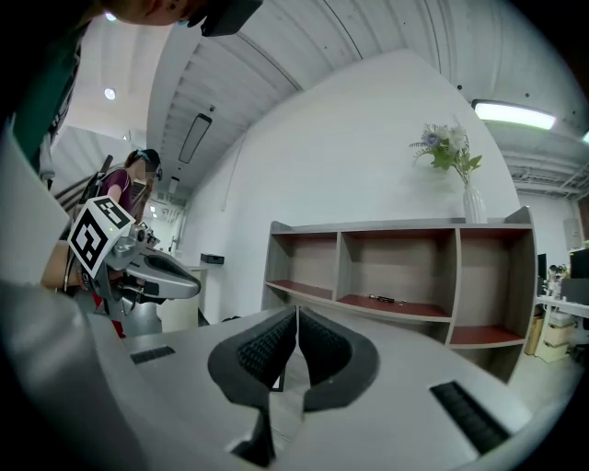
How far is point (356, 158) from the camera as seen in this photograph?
645mm

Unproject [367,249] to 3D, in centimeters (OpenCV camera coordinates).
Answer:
(28.0, 6.1, 50.2)

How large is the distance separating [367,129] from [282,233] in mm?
760

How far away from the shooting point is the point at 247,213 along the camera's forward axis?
1235 millimetres

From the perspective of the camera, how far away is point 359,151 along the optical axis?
2.105ft

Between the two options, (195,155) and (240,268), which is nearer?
(240,268)

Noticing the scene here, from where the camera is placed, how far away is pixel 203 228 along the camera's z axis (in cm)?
209.9

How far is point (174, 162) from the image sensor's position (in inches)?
109.98

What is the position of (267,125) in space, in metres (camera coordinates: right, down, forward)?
(-0.357, -1.384, 1.493)

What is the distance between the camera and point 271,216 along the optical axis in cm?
99.4

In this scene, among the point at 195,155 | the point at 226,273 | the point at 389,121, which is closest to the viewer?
the point at 389,121

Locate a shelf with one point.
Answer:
[396,224]

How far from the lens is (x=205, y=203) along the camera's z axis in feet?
7.903

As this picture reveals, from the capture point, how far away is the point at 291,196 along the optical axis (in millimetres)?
905

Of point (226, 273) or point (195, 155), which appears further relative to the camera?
point (195, 155)

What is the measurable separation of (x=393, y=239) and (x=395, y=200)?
0.177 m

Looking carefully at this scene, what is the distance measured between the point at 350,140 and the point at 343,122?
0.632 feet

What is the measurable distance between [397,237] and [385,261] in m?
0.097
